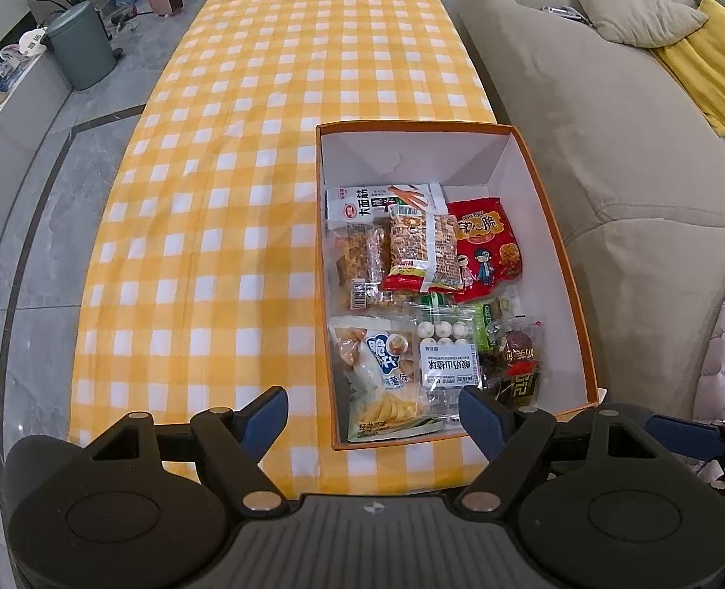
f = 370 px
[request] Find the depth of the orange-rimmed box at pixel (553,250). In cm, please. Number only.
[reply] 30.9
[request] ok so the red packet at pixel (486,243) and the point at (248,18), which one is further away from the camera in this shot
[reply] point at (248,18)
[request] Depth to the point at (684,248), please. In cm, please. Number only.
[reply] 43.4
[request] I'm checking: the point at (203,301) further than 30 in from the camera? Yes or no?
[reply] no
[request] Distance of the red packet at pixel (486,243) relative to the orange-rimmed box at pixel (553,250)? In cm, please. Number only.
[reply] 9.0
